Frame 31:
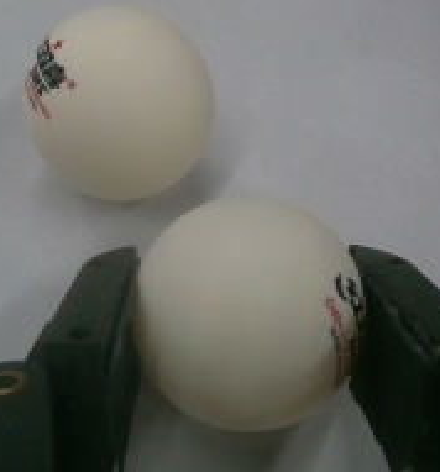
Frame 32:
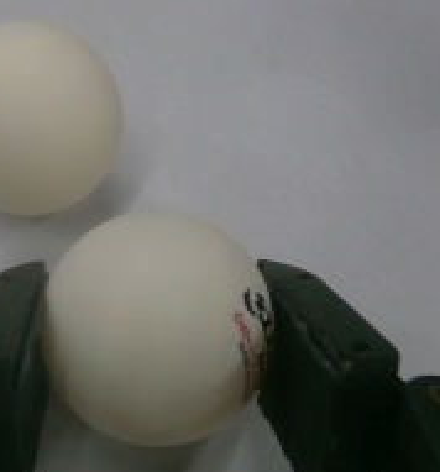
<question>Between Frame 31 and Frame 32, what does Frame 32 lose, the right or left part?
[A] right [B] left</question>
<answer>[B]</answer>
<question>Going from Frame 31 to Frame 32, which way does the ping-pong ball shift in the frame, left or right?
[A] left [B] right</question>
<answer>[A]</answer>
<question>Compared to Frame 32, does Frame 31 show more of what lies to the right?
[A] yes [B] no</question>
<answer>[B]</answer>
